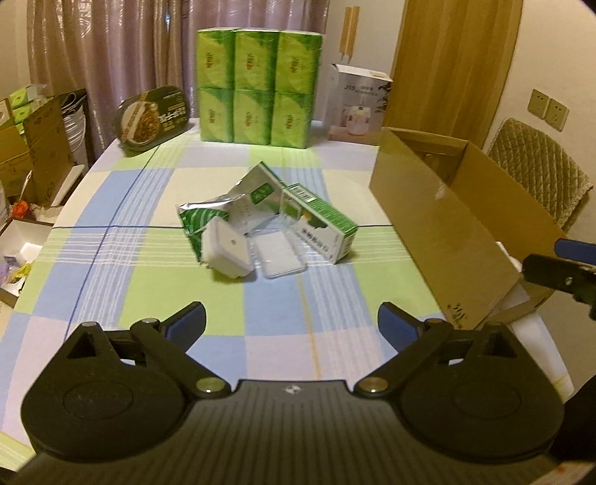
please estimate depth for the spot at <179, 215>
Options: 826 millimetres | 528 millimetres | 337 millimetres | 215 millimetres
337 millimetres

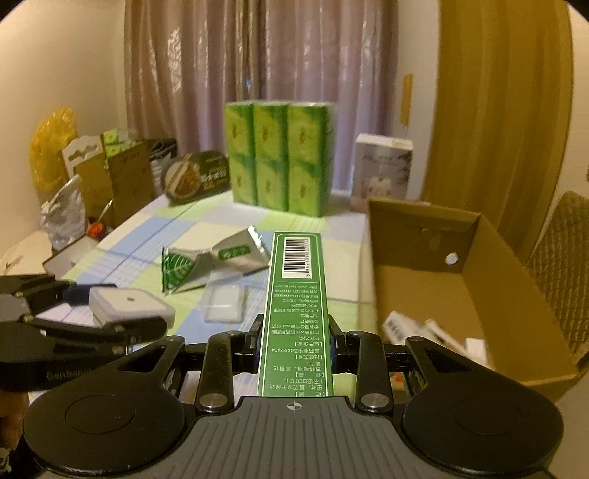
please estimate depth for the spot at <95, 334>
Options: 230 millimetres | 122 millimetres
122 millimetres

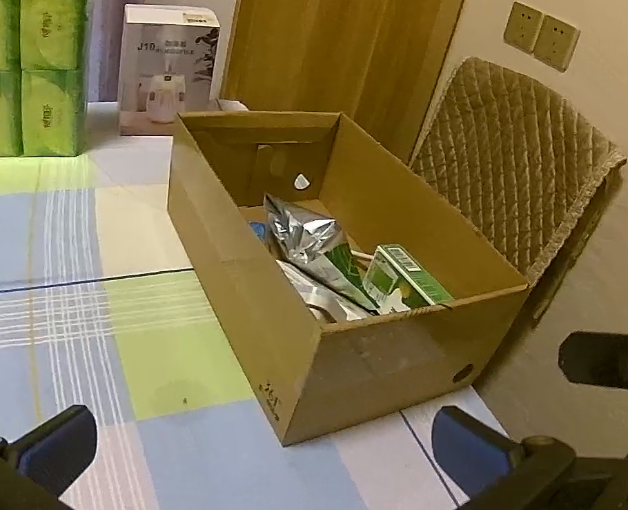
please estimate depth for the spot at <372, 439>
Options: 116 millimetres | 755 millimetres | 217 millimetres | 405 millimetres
405 millimetres

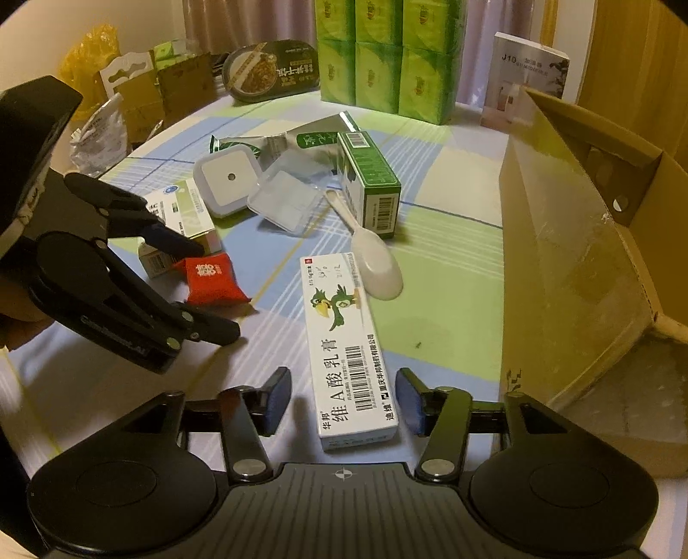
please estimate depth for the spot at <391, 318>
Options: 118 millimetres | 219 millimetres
219 millimetres

